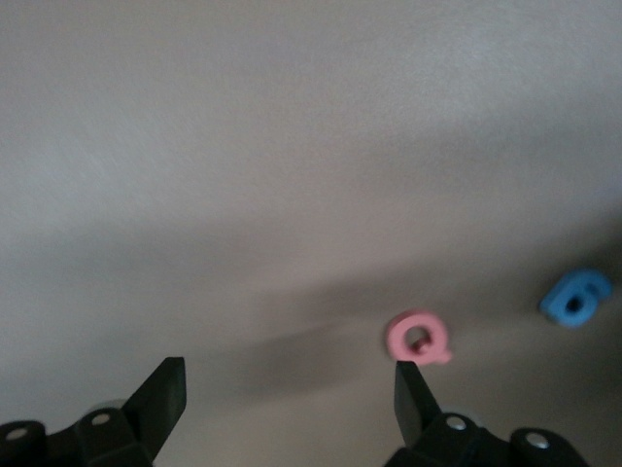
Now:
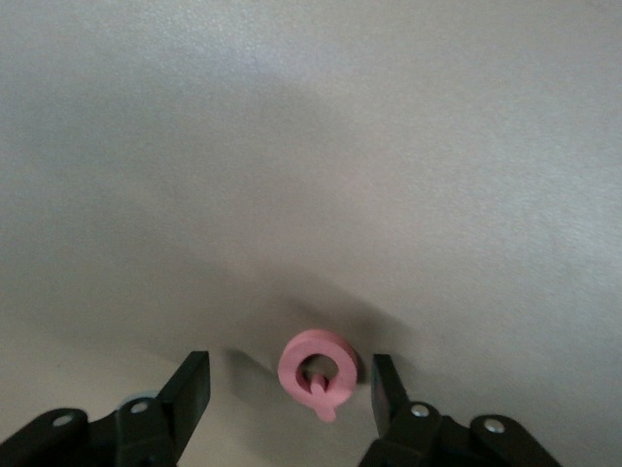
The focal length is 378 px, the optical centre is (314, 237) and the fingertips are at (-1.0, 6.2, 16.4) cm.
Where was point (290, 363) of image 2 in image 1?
[394, 338]
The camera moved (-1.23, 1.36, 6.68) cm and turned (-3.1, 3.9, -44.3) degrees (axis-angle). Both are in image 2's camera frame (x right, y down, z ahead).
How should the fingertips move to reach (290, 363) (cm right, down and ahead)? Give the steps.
In image 1: (394, 338)
Lens distortion: too large to triangulate
Depth: about 15.6 cm
Right of the camera = (x - centre x) * depth / focal length = (290 - 314) * 15.6 / 378 = -1.0 cm
Down from the camera = (y - centre y) * depth / focal length = (363 - 237) * 15.6 / 378 = 5.2 cm
From the fingertips = (right, down, depth) - fingertips = (-1.0, 5.2, 15.6) - (-1.0, 6.2, 16.4) = (0.0, -1.0, -0.8) cm
Between the fingers? maybe
